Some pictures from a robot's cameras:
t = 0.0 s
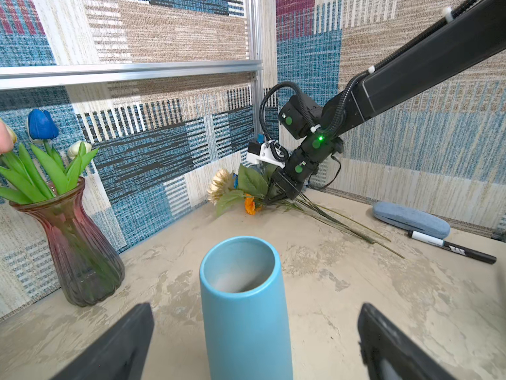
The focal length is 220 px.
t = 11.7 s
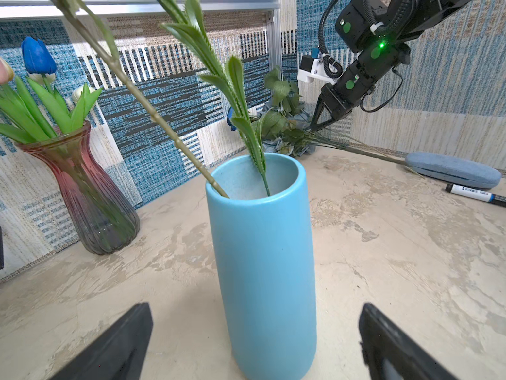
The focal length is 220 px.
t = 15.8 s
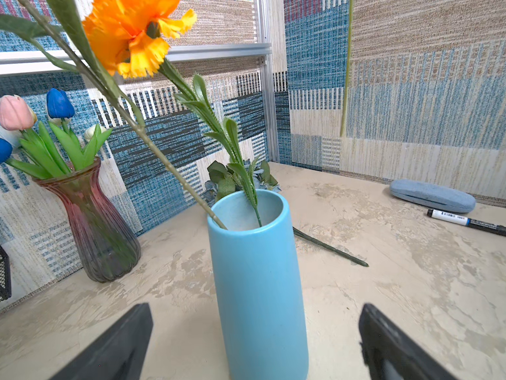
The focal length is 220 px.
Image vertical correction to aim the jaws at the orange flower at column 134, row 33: up
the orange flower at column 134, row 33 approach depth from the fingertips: 9.4 centimetres
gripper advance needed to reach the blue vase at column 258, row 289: 6.1 centimetres
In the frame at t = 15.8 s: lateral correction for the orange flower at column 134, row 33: left
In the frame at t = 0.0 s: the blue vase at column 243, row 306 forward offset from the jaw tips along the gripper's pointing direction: 4.8 centimetres
